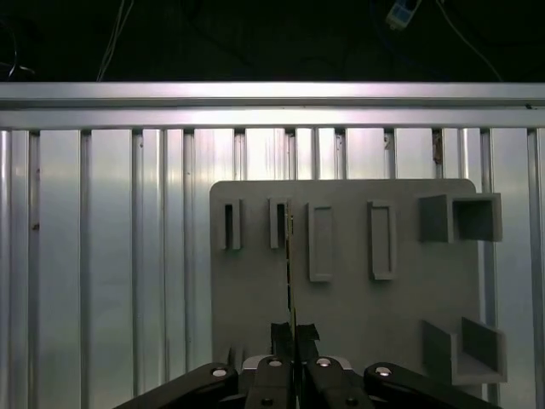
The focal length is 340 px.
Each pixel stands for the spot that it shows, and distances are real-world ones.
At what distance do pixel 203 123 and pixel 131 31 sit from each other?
3.497 feet

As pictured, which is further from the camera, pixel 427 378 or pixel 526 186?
pixel 526 186

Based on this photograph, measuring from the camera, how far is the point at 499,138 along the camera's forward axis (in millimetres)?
273

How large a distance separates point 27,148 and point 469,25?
1369mm

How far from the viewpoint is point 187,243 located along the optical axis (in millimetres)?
263

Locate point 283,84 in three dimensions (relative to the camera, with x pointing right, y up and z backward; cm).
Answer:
(0.9, 9.9, -26.7)

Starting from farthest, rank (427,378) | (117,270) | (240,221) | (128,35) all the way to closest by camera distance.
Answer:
(128,35), (117,270), (240,221), (427,378)

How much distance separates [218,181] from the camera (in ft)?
0.866

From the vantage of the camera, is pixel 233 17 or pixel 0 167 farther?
pixel 233 17

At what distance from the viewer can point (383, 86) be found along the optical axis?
10.63 inches

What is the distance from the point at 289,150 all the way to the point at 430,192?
11.5 cm

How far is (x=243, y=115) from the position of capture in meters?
0.267

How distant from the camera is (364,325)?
256 millimetres

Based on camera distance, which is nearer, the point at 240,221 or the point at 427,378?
the point at 427,378

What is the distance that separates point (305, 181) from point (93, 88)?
0.181 meters

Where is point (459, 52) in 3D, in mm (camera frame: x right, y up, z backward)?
(641, 535, -1141)

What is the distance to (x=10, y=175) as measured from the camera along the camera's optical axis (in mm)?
260

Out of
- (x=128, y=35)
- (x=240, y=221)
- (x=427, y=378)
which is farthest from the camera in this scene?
(x=128, y=35)

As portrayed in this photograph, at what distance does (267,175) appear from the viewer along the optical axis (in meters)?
0.266

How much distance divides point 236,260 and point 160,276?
0.061 m

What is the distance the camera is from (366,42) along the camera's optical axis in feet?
3.692

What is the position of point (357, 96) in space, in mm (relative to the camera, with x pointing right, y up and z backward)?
(68, 90, -269)

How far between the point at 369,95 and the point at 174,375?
0.268 m
